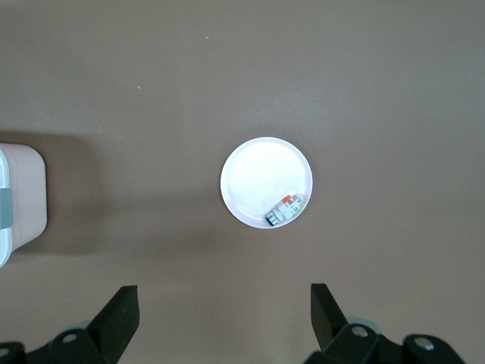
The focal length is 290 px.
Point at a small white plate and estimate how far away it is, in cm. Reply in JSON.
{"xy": [267, 170], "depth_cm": 59.8}
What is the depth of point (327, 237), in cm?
61.4
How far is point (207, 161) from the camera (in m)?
0.600
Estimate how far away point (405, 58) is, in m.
0.572
